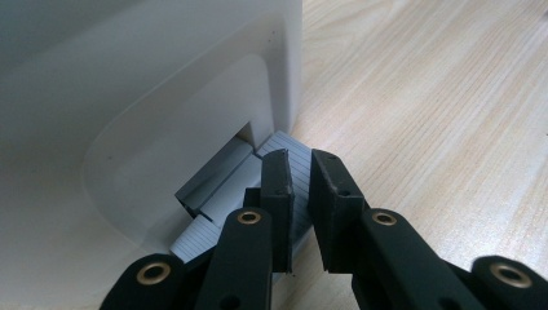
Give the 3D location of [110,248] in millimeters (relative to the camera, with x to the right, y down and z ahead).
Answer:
(-40, 23, 69)

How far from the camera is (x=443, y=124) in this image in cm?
14.1

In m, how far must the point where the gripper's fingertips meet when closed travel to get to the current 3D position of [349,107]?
0.062

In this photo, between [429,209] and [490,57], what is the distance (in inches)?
4.61

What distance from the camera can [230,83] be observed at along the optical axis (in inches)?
3.10

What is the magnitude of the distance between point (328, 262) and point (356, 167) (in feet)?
0.221

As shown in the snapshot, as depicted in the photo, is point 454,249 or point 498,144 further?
point 498,144

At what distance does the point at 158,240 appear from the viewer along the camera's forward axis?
8.3 cm

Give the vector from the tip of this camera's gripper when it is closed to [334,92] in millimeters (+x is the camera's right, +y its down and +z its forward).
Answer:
(25, -43, 51)

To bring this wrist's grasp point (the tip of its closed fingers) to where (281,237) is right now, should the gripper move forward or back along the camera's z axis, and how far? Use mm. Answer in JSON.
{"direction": "back", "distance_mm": 39}

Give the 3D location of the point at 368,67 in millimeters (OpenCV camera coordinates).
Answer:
(60, -54, 174)

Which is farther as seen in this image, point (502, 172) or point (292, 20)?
point (502, 172)

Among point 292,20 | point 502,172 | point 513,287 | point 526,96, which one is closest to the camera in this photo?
point 513,287

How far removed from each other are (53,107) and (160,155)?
0.026 metres

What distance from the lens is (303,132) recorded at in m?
0.148

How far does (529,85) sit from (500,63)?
0.069 feet

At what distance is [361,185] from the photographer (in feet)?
0.412

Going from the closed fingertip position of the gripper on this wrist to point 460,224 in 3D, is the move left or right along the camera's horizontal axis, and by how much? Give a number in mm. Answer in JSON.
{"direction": "right", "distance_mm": 64}

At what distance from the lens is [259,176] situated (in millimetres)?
103

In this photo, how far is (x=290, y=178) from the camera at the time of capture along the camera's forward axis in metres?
0.082

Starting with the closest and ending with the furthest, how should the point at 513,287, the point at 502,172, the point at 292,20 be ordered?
the point at 513,287, the point at 292,20, the point at 502,172

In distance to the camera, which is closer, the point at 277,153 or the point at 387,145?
the point at 277,153

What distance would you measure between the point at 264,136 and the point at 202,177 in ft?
0.098

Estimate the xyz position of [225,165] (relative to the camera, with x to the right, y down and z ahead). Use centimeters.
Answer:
(-1.7, 0.4, 10.1)

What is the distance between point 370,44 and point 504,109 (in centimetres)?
8.7

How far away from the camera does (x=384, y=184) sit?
0.125m

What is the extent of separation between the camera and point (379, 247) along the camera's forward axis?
0.181 ft
